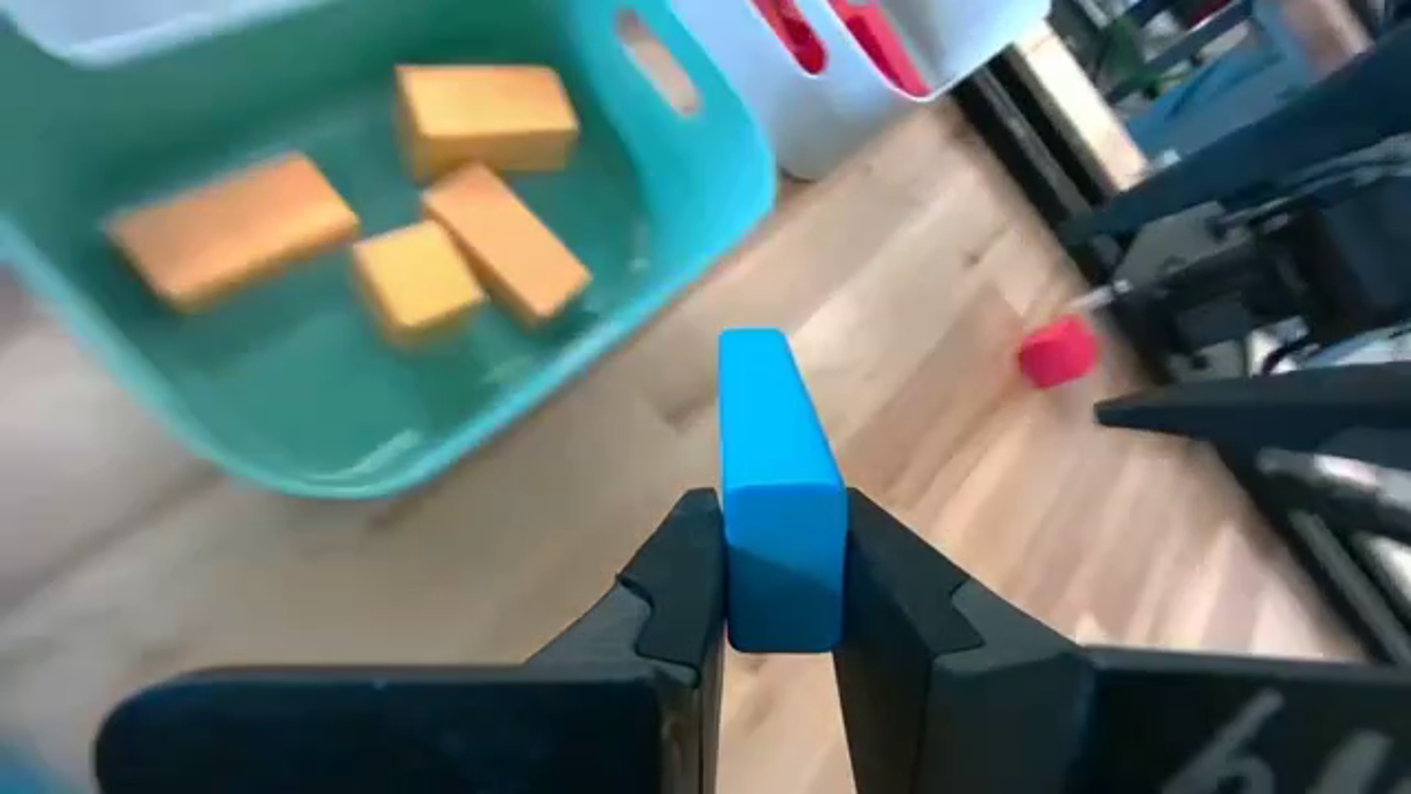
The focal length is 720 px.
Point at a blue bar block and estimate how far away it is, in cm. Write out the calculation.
Location: (777, 490)
Endpoints: (719, 491), (845, 488)
Apparent size = sqrt((845 - 719)^2 + (491 - 488)^2) = 126 px
True size ≈ 1.5 cm
Distance from the camera = focal length * true size / apparent size = 720 * 1.5 / 126 = 8.6 cm
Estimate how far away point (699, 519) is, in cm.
9.3
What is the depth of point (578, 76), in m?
0.293
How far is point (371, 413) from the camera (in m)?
0.241
